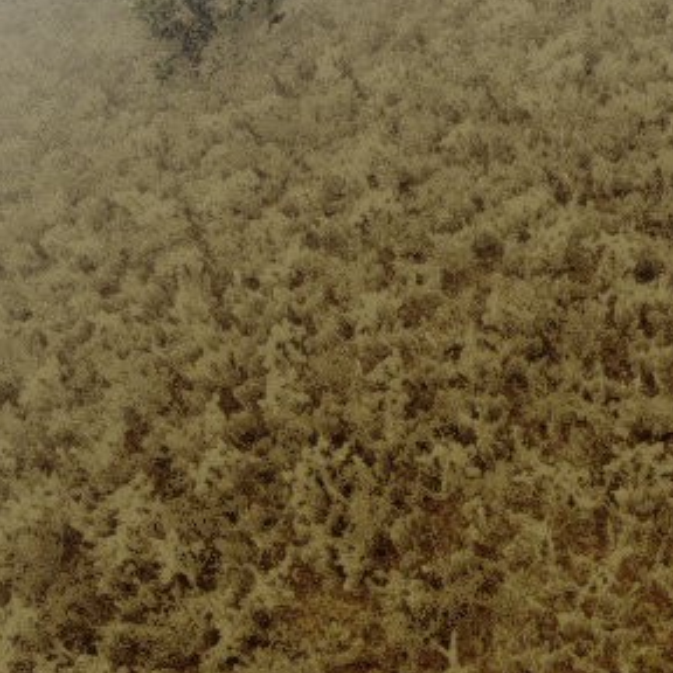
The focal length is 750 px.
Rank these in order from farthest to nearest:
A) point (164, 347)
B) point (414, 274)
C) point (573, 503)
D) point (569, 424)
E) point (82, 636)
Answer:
point (164, 347), point (414, 274), point (82, 636), point (569, 424), point (573, 503)

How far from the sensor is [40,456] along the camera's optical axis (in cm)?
886

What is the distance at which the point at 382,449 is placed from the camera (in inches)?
282

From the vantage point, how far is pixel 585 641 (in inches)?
224

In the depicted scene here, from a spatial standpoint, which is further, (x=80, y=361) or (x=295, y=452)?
(x=80, y=361)

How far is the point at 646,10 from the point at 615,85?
5.27ft

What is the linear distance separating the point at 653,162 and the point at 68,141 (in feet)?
30.9

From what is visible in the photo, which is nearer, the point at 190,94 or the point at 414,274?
the point at 414,274

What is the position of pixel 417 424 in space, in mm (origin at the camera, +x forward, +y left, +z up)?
(7186, -780, -779)

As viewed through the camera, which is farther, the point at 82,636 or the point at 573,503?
the point at 82,636

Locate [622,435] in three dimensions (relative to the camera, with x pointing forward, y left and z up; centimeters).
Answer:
(619, -237, -78)

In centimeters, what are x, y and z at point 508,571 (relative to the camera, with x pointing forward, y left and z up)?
(618, -139, -182)

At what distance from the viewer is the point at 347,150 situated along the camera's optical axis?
10.1 meters

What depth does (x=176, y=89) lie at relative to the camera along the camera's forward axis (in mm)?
12488

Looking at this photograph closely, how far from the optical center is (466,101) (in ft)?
33.8

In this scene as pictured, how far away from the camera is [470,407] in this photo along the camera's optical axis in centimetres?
717

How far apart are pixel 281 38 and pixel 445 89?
4112mm

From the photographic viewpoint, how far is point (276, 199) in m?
10.5

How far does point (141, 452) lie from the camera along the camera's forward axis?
8489mm

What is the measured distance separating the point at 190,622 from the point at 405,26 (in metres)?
9.04

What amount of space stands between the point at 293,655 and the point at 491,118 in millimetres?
6771

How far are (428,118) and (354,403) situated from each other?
14.7 ft

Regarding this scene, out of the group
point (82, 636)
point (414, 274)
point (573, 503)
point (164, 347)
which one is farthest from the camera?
point (164, 347)
